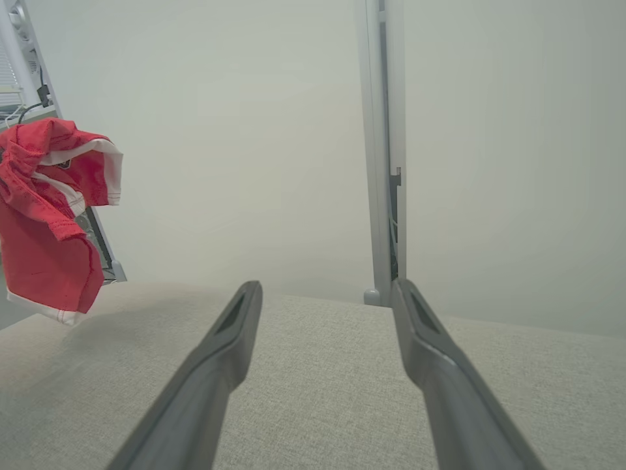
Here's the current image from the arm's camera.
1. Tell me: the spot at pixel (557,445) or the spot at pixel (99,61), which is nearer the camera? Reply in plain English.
The nearer to the camera, of the spot at pixel (557,445) and the spot at pixel (99,61), is the spot at pixel (557,445).
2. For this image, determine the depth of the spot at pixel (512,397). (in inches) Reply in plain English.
The depth of the spot at pixel (512,397) is 9.0 inches.
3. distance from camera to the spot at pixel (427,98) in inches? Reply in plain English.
From the viewpoint of this photo, the spot at pixel (427,98) is 21.0 inches away.
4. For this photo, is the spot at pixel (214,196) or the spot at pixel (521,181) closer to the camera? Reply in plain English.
Out of the spot at pixel (214,196) and the spot at pixel (521,181), closest to the camera is the spot at pixel (521,181).
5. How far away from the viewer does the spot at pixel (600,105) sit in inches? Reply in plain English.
Looking through the camera, the spot at pixel (600,105) is about 16.8 inches away.
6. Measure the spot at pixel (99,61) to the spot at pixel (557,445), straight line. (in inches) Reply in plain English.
The real-world distance between the spot at pixel (99,61) and the spot at pixel (557,445) is approximately 43.0 inches.
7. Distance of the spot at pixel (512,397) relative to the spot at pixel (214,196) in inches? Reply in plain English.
The direct distance between the spot at pixel (214,196) and the spot at pixel (512,397) works out to 28.6 inches.
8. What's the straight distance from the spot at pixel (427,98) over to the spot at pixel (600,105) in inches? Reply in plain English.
Between the spot at pixel (427,98) and the spot at pixel (600,105), the distance is 9.2 inches.
